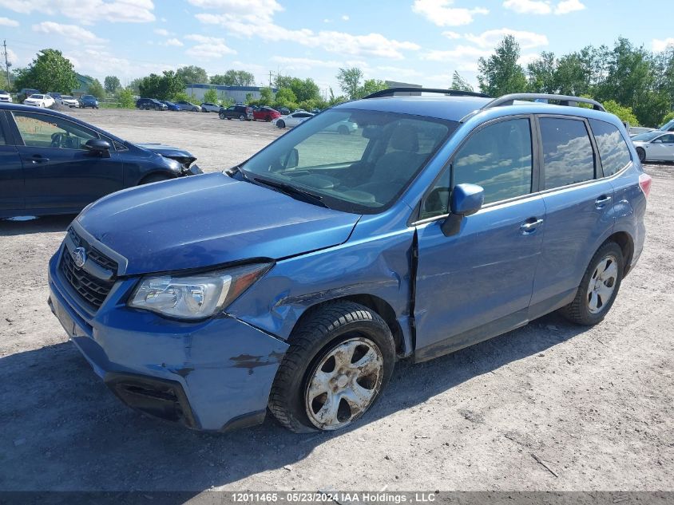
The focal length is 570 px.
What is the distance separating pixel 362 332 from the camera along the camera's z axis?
3137mm

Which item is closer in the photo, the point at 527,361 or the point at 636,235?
the point at 527,361

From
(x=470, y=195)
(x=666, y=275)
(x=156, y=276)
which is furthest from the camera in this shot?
(x=666, y=275)

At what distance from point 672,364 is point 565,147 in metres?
1.90

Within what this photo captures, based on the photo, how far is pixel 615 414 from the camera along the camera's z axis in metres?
3.70

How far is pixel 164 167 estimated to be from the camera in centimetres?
796

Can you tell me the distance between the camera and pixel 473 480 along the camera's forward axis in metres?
2.96

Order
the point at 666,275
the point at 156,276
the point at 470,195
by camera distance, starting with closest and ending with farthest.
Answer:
the point at 156,276 → the point at 470,195 → the point at 666,275

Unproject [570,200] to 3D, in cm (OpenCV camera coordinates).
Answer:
(177, -39, 432)

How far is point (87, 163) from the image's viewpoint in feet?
24.3

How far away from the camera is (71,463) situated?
286 cm

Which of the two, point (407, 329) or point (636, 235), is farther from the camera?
point (636, 235)

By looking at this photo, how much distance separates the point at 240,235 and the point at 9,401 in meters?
1.80

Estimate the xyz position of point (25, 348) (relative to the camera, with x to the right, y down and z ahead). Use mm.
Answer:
(-2205, 678, 4025)

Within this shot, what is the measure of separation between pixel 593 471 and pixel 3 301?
15.2ft

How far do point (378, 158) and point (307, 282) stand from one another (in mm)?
1282

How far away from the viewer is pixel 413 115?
395cm

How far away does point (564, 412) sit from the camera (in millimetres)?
3673

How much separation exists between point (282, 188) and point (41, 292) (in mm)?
2805

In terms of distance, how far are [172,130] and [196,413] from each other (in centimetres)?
2934

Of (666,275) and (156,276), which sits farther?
(666,275)

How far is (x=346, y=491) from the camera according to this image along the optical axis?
9.21 ft

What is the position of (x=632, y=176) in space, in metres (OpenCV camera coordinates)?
(2.64, -0.68, 5.08)
